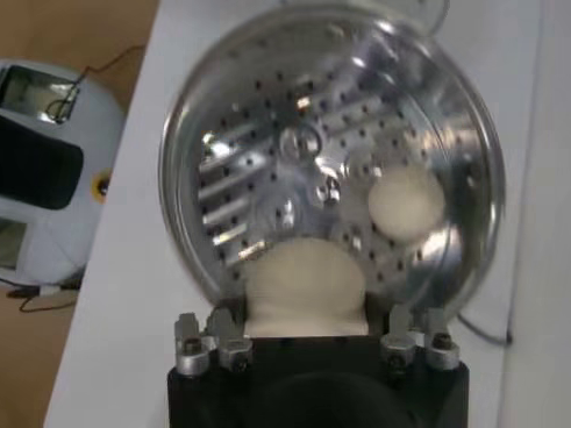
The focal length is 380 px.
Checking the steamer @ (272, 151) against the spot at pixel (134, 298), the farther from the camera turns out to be the spot at pixel (134, 298).
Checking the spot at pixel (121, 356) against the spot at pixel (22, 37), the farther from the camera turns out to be the spot at pixel (22, 37).
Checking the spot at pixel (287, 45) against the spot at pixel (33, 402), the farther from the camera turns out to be the spot at pixel (33, 402).
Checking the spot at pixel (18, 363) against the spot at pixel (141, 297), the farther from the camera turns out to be the spot at pixel (18, 363).
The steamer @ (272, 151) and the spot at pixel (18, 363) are 46.2 inches apart.
